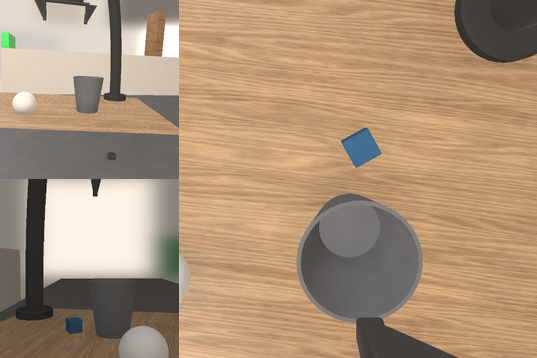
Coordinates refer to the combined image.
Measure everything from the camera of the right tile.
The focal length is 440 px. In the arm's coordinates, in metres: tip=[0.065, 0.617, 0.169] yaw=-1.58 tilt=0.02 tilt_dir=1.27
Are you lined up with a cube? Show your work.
Cube: at (360, 147)
Going straight down, the gripper lands at: (272, 194)
Error right in the image ≈ 0.079 m
Error up in the image ≈ 0.045 m
Image right, in the arm's axes = (cos(yaw), sin(yaw)) = (cos(-1.58), sin(-1.58)) = (-0.009, -1.000)
Image up, in the arm's axes = (-sin(yaw), cos(yaw)) = (1.000, -0.009)
Move = error right · image right + error up · image up = 0.079 · (-0.009, -1.000) + 0.045 · (1.000, -0.009) = (0.044, -0.079) m
Target = tip + move = (0.065, 0.617) + (0.044, -0.079) = (0.109, 0.538) m
Length of the move = √(0.044² + (-0.079)²) = 0.090 m
Lined up (within 0.02 m)? 0.090 ≥ 0.02, so no
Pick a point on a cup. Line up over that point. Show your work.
Cup: at (359, 259)
Going straight down, the gripper lands at: (272, 194)
Error right in the image ≈ 0.079 m
Error up in the image ≈ -0.058 m
Image right, in the arm's axes = (cos(yaw), sin(yaw)) = (cos(-1.58), sin(-1.58)) = (-0.009, -1.000)
Image up, in the arm's axes = (-sin(yaw), cos(yaw)) = (1.000, -0.009)
Move = error right · image right + error up · image up = 0.079 · (-0.009, -1.000) + (-0.058) · (1.000, -0.009) = (-0.059, -0.078) m
Target = tip + move = (0.065, 0.617) + (-0.059, -0.078) = (0.006, 0.539) m
Length of the move = √((-0.059)² + (-0.078)²) = 0.098 m
Lined up already (within 0.02 m)? 0.098 ≥ 0.02, so no
